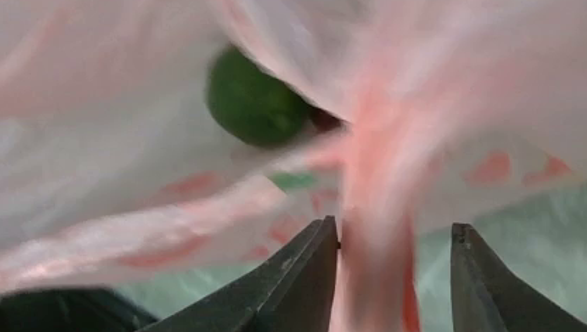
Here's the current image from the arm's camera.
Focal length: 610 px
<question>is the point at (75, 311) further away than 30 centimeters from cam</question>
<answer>yes</answer>
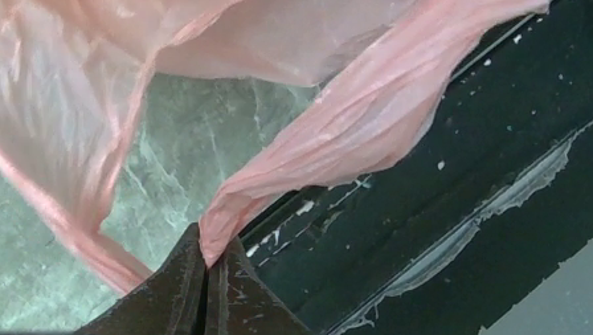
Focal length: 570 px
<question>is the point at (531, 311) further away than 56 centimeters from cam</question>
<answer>no</answer>
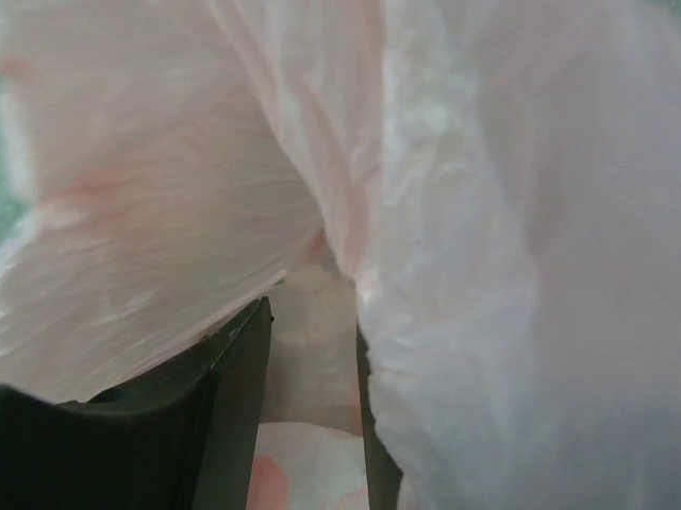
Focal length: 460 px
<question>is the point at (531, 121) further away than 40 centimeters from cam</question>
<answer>no</answer>
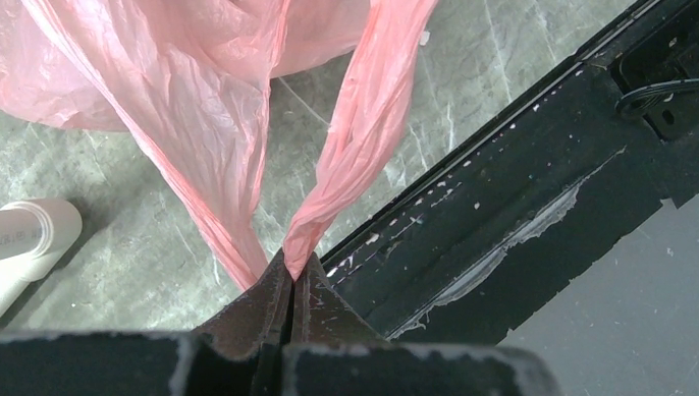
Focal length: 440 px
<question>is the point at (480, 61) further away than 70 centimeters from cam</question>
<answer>no</answer>
